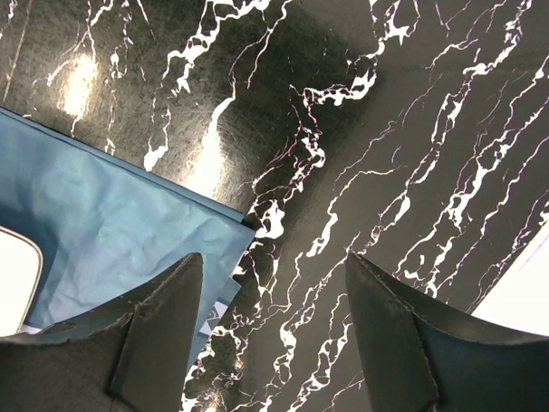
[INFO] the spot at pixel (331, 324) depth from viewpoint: 0.393 m
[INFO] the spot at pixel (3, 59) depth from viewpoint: 0.286 m
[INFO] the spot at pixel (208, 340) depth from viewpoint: 0.390 m
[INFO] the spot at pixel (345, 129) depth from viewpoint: 0.322 m
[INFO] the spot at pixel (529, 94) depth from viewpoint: 0.322 m
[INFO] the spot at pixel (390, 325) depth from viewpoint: 0.091 m
